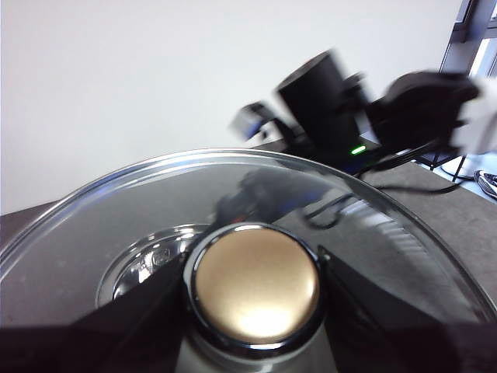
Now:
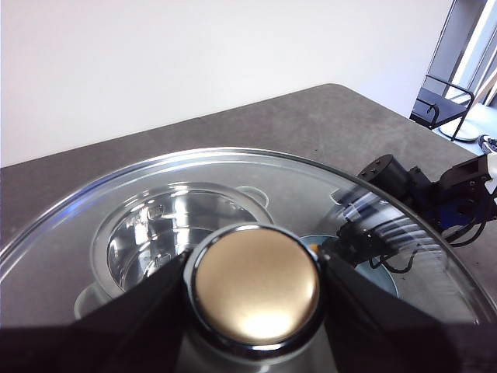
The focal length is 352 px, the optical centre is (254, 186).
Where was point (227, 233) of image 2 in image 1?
moved
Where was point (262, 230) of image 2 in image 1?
moved
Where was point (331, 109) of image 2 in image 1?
hidden
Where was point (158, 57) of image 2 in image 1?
[165, 106]
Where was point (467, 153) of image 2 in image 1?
[469, 193]
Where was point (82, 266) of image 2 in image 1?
hidden
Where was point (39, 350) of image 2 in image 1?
on the gripper
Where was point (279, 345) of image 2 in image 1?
moved
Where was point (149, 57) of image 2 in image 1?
[157, 105]
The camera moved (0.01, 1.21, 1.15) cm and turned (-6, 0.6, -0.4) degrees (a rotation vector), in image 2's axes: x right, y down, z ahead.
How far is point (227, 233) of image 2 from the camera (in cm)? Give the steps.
Match in image 1: it moved, so can't triangulate
Estimated depth: about 11.3 cm
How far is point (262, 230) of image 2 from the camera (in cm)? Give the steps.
Match in image 1: it moved, so can't triangulate
Estimated depth: about 11.4 cm
